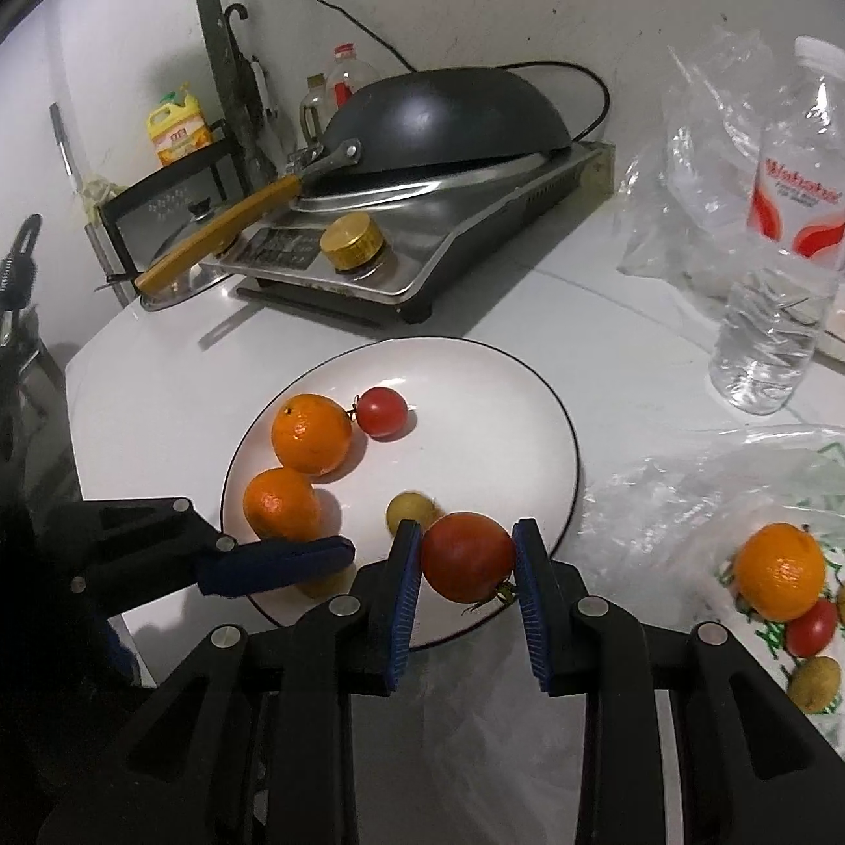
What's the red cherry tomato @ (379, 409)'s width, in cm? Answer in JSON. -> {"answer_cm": 2.8}
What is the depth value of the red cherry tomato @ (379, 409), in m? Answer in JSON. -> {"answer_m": 0.206}
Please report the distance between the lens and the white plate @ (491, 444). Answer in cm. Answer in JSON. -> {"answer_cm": 20.6}
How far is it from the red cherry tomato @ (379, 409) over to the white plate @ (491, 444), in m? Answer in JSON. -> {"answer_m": 0.061}
